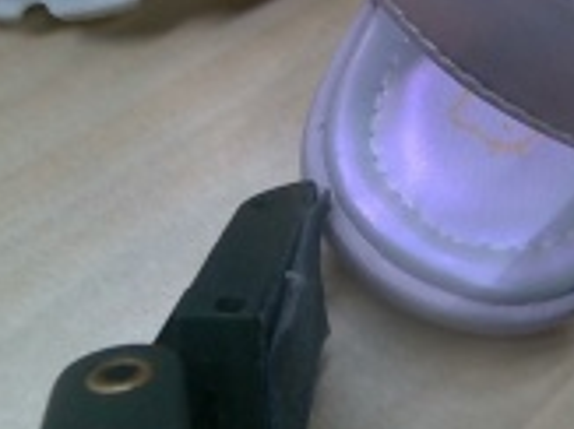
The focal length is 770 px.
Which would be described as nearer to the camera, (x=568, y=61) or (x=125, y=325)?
(x=568, y=61)

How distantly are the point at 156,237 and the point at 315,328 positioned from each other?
0.042m

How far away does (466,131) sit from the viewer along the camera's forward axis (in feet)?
0.340

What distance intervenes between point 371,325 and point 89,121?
0.184ft

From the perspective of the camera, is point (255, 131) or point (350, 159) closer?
point (350, 159)

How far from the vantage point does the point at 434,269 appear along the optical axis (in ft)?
0.304

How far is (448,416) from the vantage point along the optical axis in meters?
0.110

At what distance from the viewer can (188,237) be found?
12.1 cm

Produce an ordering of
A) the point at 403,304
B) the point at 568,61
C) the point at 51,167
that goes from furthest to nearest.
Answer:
the point at 51,167, the point at 403,304, the point at 568,61

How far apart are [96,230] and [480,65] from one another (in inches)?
2.71

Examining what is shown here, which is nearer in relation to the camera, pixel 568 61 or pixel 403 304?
pixel 568 61

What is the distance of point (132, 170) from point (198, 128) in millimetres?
13

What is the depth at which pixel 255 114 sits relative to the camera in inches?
5.07

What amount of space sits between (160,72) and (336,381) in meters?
0.059

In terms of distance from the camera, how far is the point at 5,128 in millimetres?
129

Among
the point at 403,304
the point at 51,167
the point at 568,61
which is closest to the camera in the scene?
the point at 568,61

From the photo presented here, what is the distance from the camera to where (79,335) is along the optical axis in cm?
11.6

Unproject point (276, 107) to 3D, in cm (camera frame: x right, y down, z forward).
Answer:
(-0.1, -1.8, 12.9)

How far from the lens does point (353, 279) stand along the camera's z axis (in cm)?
10.3

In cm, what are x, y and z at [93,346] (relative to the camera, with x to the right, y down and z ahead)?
(-2.7, 1.9, 11.5)

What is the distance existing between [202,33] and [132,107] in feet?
0.059

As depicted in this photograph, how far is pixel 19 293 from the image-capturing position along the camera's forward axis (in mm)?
119

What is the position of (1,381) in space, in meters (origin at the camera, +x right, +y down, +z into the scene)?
(-0.039, 0.023, 0.114)
